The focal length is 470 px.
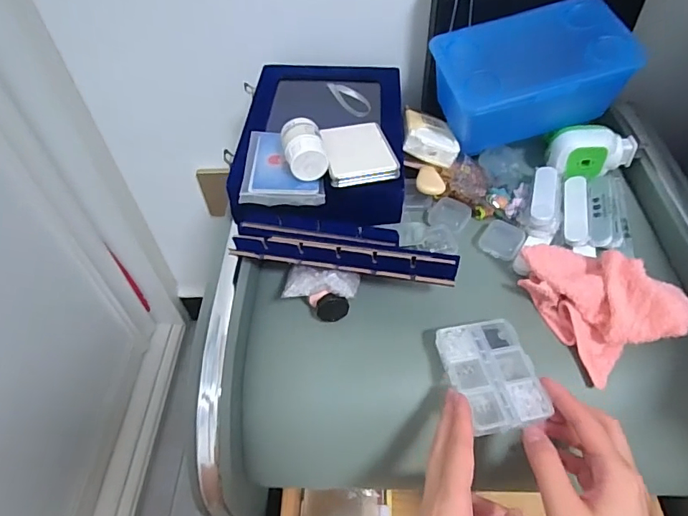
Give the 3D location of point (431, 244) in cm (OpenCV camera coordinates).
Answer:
(8.0, -1.3, 43.8)

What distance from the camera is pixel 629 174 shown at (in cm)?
48.7

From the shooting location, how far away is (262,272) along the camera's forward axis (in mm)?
434

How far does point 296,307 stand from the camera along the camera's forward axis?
0.411 meters

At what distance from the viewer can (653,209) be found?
45.7 centimetres

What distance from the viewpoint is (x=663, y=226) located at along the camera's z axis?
44.1cm

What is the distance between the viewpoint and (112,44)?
58.2 centimetres

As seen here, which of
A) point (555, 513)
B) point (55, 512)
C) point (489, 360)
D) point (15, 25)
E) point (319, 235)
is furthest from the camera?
point (55, 512)

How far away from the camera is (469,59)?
17.12 inches

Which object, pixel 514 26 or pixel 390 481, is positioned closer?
pixel 390 481

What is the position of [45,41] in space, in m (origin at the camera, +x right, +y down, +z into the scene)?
(-0.330, -0.239, 0.525)

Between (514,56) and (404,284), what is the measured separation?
9.01 inches

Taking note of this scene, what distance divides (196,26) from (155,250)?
0.344 m

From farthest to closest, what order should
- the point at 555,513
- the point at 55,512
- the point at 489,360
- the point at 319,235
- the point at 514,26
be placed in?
the point at 55,512
the point at 514,26
the point at 319,235
the point at 489,360
the point at 555,513

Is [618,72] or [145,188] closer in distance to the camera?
[618,72]

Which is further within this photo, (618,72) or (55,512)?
(55,512)

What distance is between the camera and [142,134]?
0.664 metres

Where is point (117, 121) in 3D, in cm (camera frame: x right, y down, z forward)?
(-30.1, -18.2, 63.2)

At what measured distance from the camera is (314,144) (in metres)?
0.377

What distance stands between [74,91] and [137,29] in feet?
0.362

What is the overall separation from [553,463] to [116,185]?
0.640 m

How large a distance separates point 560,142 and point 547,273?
0.163m

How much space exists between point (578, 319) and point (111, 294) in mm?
669
